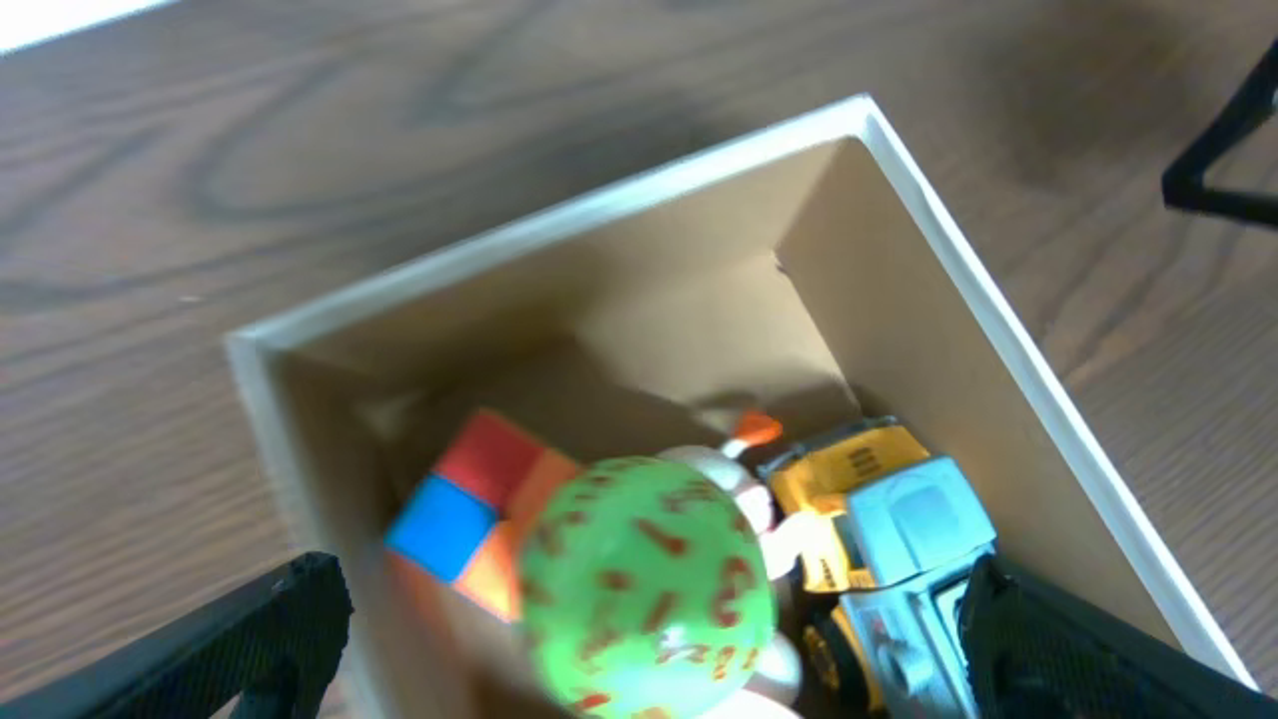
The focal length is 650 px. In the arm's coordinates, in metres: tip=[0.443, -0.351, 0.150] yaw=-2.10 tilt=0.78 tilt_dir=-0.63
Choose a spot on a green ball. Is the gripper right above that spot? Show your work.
Green ball: pixel (649, 606)
Spot straight below the gripper: (616, 585)
Gap right in the image ≈ 0.007 m
Gap up in the image ≈ -0.004 m
Image right, in the arm's axes = (cos(yaw), sin(yaw)) = (cos(-2.10), sin(-2.10)) = (-0.505, -0.863)
Image up, in the arm's axes = (-sin(yaw), cos(yaw)) = (0.863, -0.505)
Move = gap right × image right + gap up × image up = 0.007 × (-0.505, -0.863) + (-0.004) × (0.863, -0.505) = (-0.007, -0.004) m
Target = tip + move = (0.443, -0.351) + (-0.007, -0.004) = (0.436, -0.355) m
Distance to move = √((-0.007)² + (-0.004)²) = 0.008 m
Lined up (within 0.02 m)? 0.008 < 0.02, so yes
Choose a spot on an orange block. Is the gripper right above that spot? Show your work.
Orange block: pixel (486, 582)
Spot straight below the gripper: (616, 585)
Gap right in the image ≈ -0.034 m
Gap up in the image ≈ 0.000 m
Image right, in the arm's axes = (cos(yaw), sin(yaw)) = (cos(-2.10), sin(-2.10)) = (-0.505, -0.863)
Image up, in the arm's axes = (-sin(yaw), cos(yaw)) = (0.863, -0.505)
Move = gap right × image right + gap up × image up = -0.034 × (-0.505, -0.863) + 0.000 × (0.863, -0.505) = (0.017, 0.029) m
Target = tip + move = (0.443, -0.351) + (0.017, 0.029) = (0.460, -0.322) m
Distance to move = √(0.017² + 0.029²) = 0.034 m
Lined up (within 0.02 m)? 0.034 ≥ 0.02, so no
